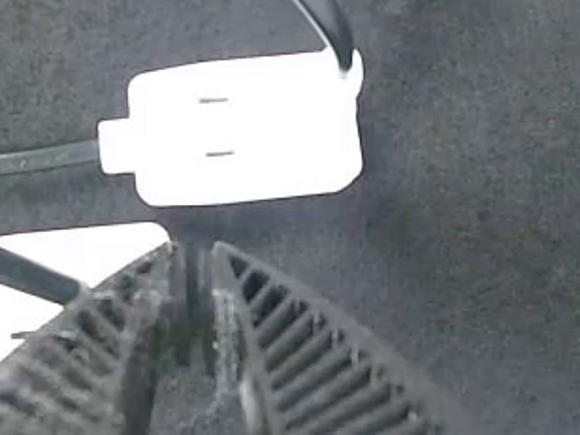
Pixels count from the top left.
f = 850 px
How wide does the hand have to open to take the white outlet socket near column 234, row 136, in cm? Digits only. 3.0
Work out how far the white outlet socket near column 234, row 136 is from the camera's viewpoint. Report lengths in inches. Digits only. 7.0
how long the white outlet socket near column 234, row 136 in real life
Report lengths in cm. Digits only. 5.6
